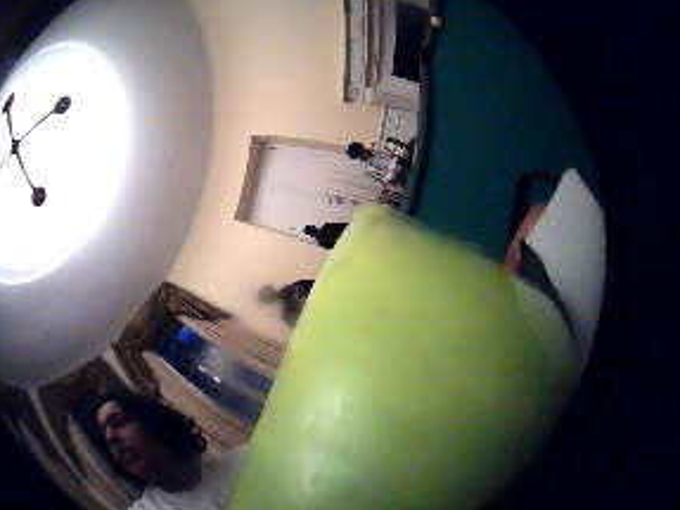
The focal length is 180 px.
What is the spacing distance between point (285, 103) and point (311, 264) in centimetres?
245.9

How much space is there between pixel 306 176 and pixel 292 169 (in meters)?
0.267

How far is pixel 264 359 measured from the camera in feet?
6.434

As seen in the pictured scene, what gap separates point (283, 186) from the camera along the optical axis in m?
2.668

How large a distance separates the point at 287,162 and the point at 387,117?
1607mm

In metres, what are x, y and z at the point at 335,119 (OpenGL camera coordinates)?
(0.032, 1.838, -2.168)

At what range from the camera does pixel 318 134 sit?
7.322ft

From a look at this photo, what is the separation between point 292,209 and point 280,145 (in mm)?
1103

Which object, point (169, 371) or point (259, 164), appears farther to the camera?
point (259, 164)

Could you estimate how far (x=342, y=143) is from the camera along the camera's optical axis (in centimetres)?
223.2

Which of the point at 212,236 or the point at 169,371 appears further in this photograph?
the point at 212,236

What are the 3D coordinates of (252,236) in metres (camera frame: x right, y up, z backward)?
(-1.300, 0.290, -2.531)

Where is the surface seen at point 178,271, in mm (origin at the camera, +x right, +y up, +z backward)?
(-2928, -338, -2526)

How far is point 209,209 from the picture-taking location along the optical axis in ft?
8.405

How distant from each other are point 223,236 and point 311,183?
5.398 feet

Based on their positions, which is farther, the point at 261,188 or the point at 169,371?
the point at 261,188

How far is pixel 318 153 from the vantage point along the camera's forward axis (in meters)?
2.555

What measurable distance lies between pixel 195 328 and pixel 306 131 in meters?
3.273

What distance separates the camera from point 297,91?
2.072m

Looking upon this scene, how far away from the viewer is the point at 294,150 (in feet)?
8.445

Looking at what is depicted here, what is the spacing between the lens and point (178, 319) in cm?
198.6
